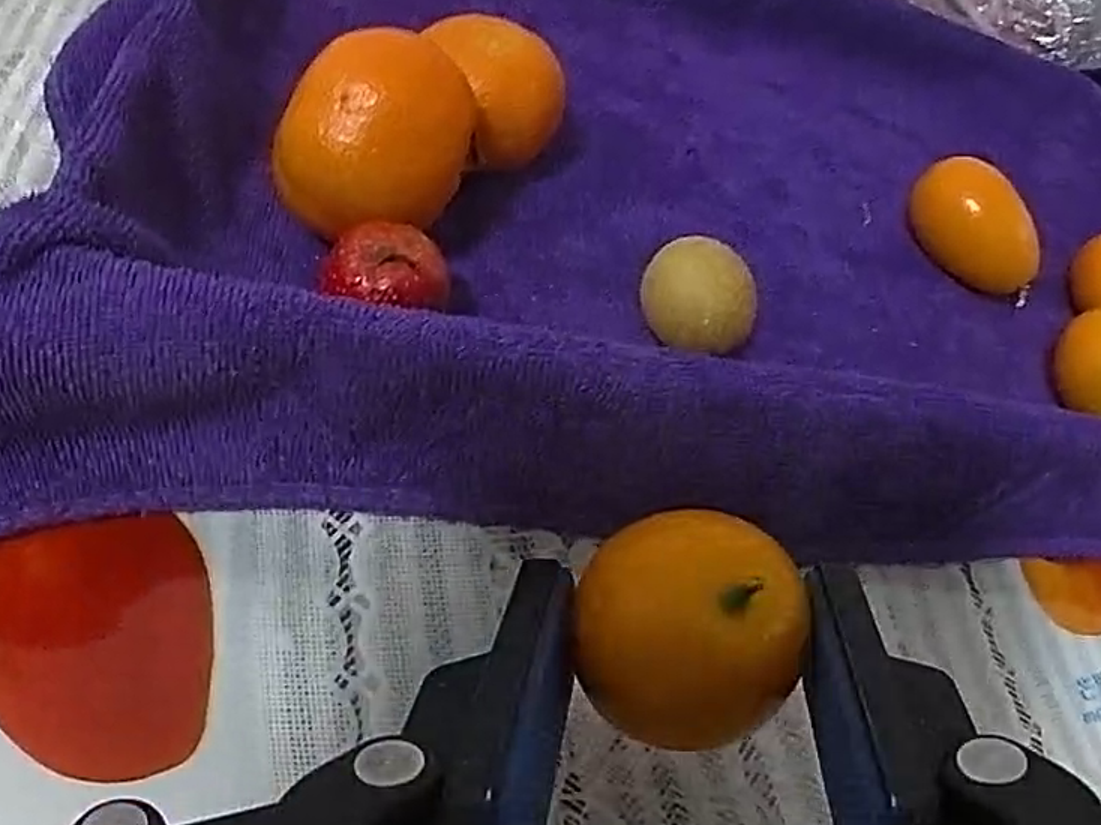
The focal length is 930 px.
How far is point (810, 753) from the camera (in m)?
0.144
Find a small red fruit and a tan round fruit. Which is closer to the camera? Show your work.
Small red fruit: at (387, 266), depth ≈ 15.4 cm
Tan round fruit: at (698, 293), depth ≈ 18.0 cm
Comparison: 15.4 < 18.0
Closer to the camera: small red fruit
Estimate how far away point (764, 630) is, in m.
0.104
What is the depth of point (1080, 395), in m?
0.221
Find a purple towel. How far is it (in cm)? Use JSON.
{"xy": [642, 63], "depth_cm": 27.7}
